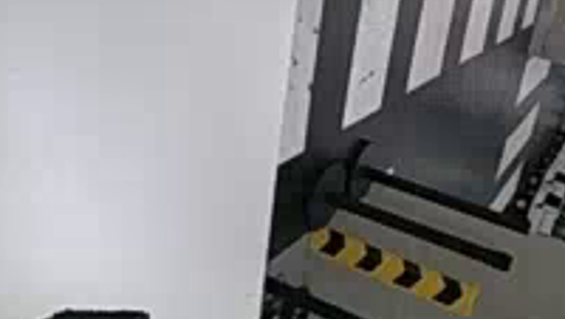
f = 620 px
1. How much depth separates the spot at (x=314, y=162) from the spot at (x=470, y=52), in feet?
about 5.1 feet
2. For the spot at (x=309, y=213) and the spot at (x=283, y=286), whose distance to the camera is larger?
the spot at (x=309, y=213)
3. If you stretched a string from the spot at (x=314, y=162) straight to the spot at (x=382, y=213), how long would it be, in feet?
about 1.2 feet
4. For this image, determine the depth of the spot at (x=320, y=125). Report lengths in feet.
about 8.5 feet
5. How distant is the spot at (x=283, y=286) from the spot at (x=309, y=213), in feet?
about 2.4 feet
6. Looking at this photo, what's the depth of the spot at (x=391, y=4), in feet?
about 9.1 feet
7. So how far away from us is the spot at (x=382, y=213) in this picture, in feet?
about 8.6 feet
